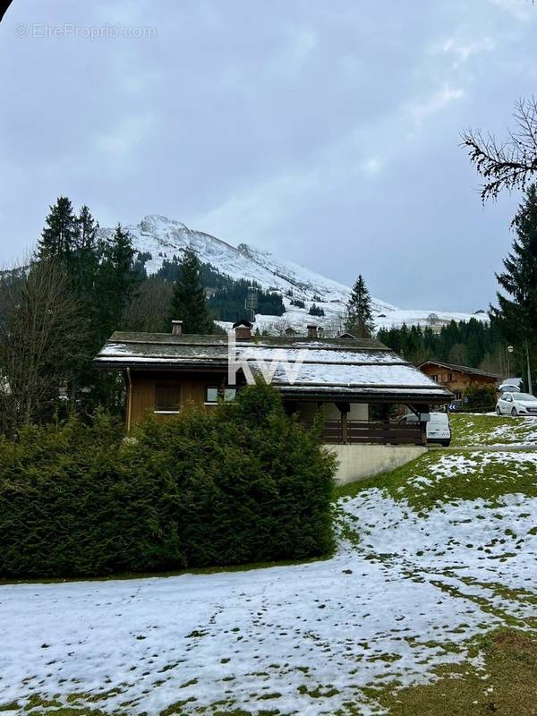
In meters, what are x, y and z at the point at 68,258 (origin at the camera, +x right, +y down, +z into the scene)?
(-17.90, -8.93, 45.56)

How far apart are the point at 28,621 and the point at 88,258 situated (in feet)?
136

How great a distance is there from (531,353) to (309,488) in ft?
111

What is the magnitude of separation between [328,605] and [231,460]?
494 cm

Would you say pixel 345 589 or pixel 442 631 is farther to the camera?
pixel 345 589

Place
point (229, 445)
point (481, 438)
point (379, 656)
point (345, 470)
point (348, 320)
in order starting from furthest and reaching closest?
point (348, 320) → point (481, 438) → point (345, 470) → point (229, 445) → point (379, 656)

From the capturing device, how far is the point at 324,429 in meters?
19.8

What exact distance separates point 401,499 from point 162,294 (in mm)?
42525

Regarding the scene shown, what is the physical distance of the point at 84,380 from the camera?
117 feet

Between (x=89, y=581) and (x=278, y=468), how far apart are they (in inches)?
203

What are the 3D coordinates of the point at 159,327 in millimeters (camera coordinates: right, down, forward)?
(-9917, -2816, 46438)

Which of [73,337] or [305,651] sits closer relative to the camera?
[305,651]

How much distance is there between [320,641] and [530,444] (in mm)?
17264

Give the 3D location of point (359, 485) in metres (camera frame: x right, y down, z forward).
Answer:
(3.31, 4.65, 18.58)

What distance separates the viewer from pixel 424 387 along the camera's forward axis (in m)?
20.3

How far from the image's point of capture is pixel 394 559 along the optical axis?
1220 centimetres

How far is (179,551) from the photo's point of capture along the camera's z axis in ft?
40.7

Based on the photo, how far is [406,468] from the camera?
1850 centimetres

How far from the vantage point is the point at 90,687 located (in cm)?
596

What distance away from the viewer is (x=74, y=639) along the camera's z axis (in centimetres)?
760

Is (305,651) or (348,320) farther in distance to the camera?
(348,320)

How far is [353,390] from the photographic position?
64.4 ft

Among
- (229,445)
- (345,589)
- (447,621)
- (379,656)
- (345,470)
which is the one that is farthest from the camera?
(345,470)
